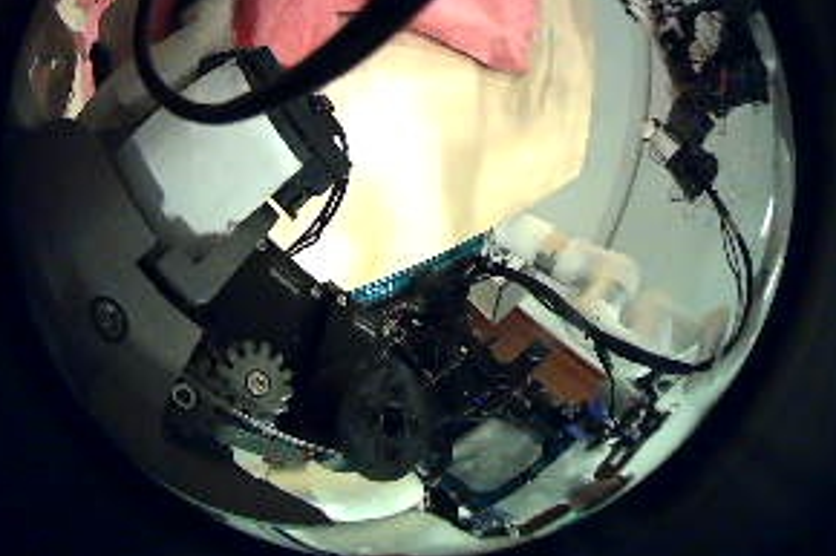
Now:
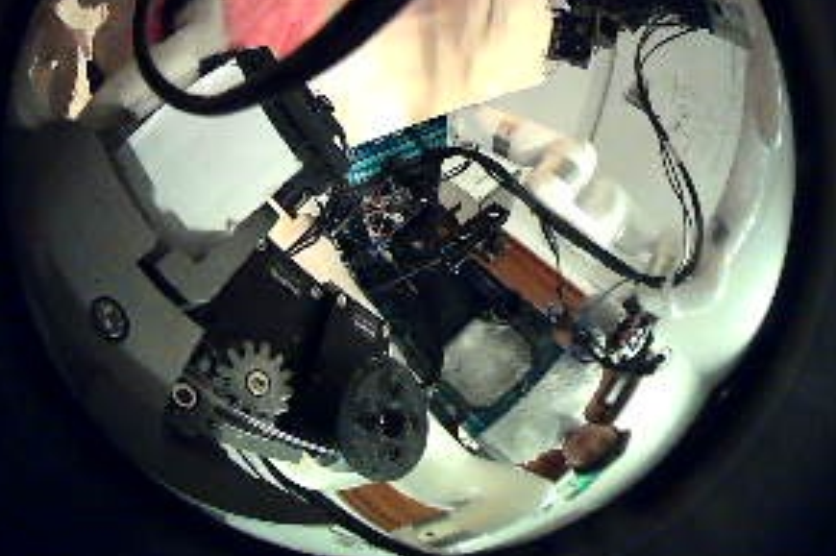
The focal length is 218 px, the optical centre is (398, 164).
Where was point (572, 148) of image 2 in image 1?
[617, 268]
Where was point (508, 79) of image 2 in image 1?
[551, 178]
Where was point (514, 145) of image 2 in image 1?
[560, 263]
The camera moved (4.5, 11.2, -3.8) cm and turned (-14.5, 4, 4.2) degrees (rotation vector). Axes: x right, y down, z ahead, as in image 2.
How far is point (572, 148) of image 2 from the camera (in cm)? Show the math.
Same point in image 1: (617, 268)
Lens distortion: too large to triangulate
Depth by eye ≈ 31.9 cm
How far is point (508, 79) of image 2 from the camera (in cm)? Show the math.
Same point in image 1: (551, 178)
Lens distortion: too large to triangulate
Depth by eye ≈ 50.6 cm
